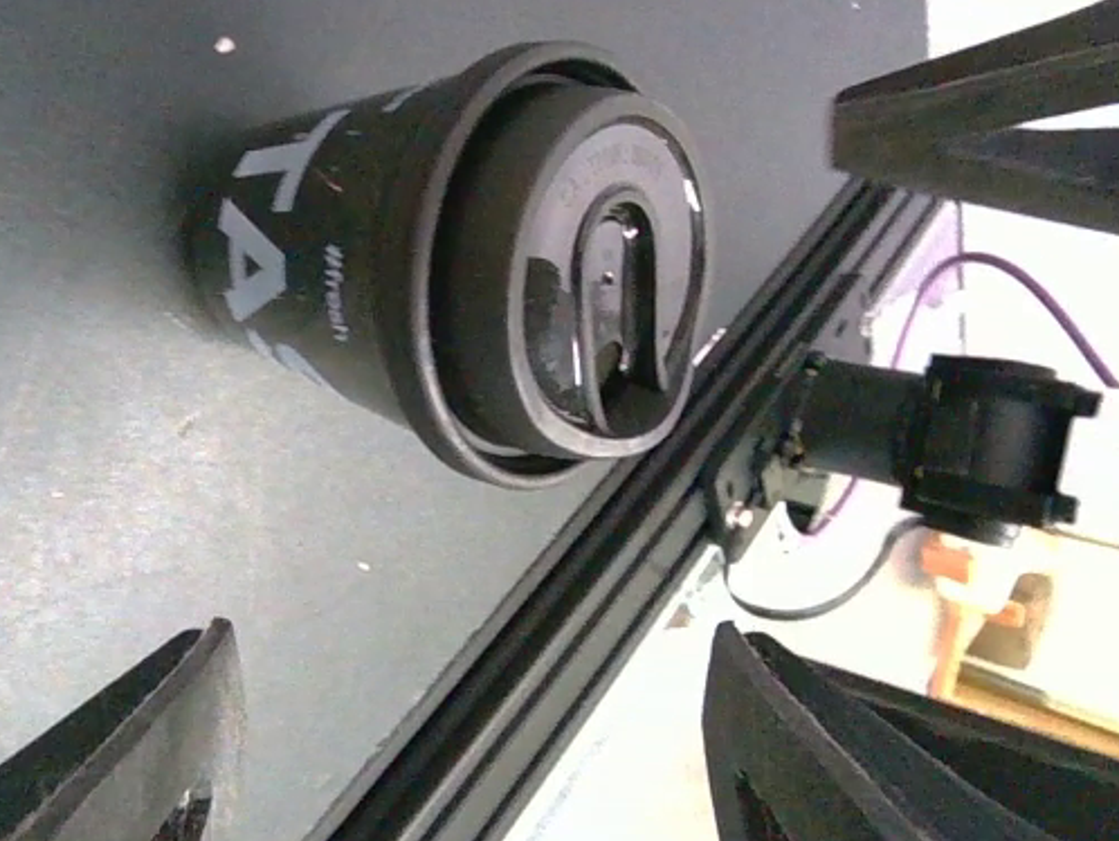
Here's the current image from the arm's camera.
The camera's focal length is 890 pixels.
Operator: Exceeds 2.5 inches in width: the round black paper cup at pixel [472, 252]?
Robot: Yes
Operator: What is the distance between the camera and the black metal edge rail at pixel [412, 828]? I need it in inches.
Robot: That's 12.7 inches.
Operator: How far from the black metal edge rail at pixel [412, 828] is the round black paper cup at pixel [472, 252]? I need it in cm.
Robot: I get 25.6 centimeters.
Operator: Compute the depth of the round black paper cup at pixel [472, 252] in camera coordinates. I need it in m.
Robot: Roughly 0.150 meters.
